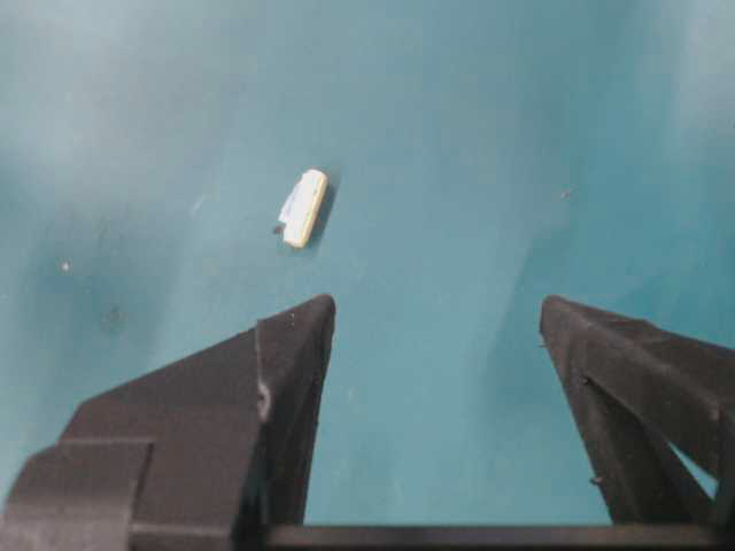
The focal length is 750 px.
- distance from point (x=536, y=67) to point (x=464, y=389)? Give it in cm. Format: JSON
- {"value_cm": 10.7}
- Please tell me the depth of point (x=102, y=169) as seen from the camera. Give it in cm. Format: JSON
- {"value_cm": 23.0}
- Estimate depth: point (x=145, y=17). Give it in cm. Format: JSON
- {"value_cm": 23.8}
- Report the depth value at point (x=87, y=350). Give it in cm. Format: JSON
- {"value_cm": 22.1}
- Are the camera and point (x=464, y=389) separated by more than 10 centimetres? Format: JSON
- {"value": true}
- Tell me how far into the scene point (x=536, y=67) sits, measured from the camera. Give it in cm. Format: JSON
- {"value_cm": 24.1}
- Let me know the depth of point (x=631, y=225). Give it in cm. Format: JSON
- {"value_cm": 23.5}
